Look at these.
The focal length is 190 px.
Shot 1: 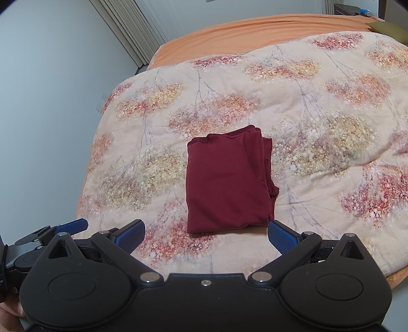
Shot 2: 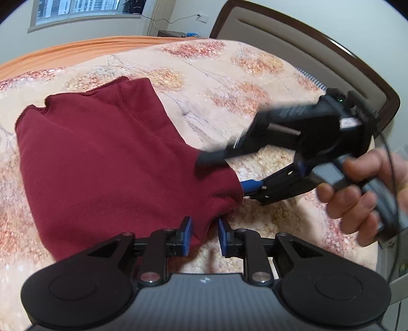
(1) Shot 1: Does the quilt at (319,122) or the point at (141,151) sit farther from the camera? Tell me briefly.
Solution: The point at (141,151) sits farther back.
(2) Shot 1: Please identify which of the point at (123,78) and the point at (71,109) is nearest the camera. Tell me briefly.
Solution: Going with the point at (71,109).
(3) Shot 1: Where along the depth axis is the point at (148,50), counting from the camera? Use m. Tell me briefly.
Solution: Depth: 2.21 meters.
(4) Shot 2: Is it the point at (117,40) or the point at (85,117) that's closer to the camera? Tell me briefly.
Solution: The point at (85,117).
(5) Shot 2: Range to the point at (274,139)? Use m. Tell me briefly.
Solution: I'd say 0.15 meters.
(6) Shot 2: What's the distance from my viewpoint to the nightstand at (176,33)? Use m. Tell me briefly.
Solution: About 1.72 meters.
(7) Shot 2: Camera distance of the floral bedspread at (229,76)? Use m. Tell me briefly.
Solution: The floral bedspread at (229,76) sits about 0.53 meters away.
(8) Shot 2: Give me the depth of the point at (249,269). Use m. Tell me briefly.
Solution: About 0.06 meters.
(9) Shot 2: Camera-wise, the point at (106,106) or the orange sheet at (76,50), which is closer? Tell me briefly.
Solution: Going with the point at (106,106).
